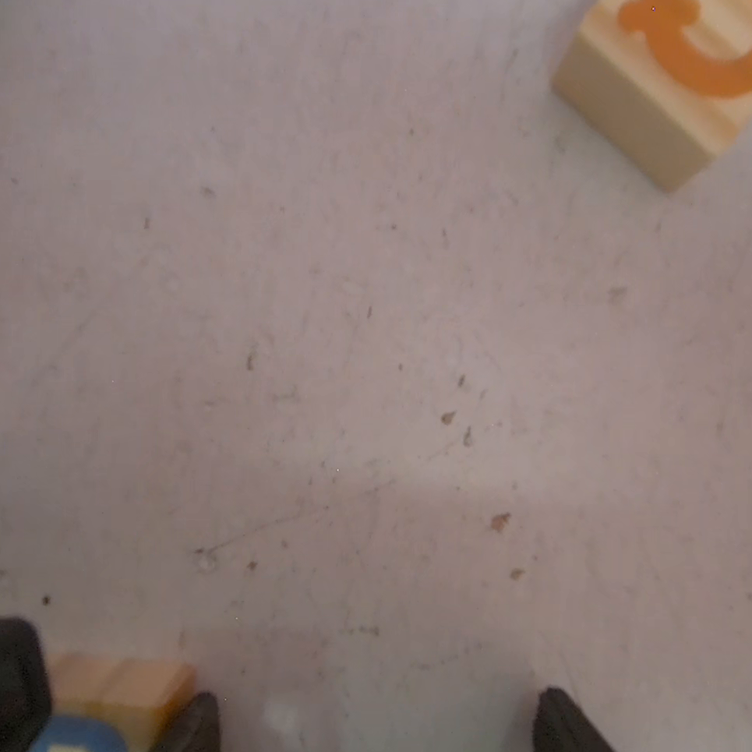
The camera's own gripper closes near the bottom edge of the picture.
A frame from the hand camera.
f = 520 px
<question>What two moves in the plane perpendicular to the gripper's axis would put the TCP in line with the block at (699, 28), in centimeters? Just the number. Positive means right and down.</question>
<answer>(+4.9, -10.3)</answer>
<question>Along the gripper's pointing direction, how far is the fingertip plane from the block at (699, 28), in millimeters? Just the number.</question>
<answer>39</answer>
